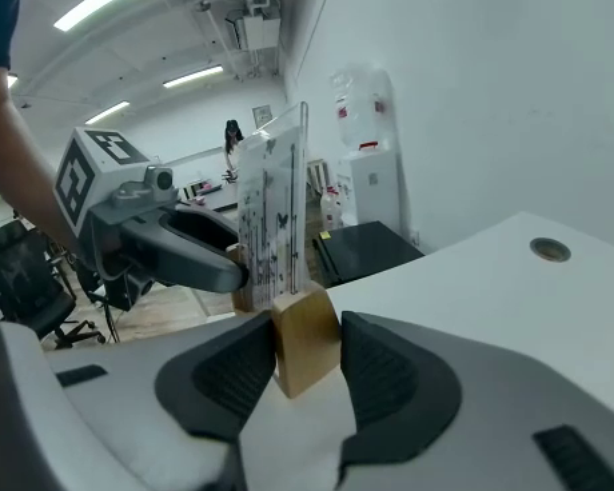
**How far apart are the spot at pixel (483, 122) and the spot at pixel (191, 136) in real space, point to point?
1: 3.18 metres 2: 15.16 metres 3: 9.00 metres 4: 5.35 metres**
4

**How do the spot at pixel (465, 314) and the spot at pixel (191, 136) compare, which is closer to the camera?
1: the spot at pixel (465, 314) 2: the spot at pixel (191, 136)**
1

**Please report how much more distance separates the camera from the spot at pixel (223, 303) than from the spot at pixel (286, 358).
1: 0.77 metres 2: 2.85 metres 3: 1.48 metres**
3

**What's the camera's distance to the spot at pixel (267, 79)?
1: 6.61 metres 2: 2.10 metres 3: 3.73 metres 4: 1.18 metres**
3

**Which is nearer to the camera, would you say: the spot at pixel (266, 54) or the spot at pixel (483, 122)?
1: the spot at pixel (266, 54) 2: the spot at pixel (483, 122)**
2

**If you measured straight from the spot at pixel (223, 303) to the spot at pixel (286, 358) with a ruler, what would you get?
1: 1.67 metres 2: 0.78 metres 3: 3.60 metres**
1

**How distant is the spot at pixel (465, 314) from the spot at pixel (267, 79)?
1: 1.57 metres 2: 2.92 metres 3: 5.42 metres 4: 0.85 metres**
3

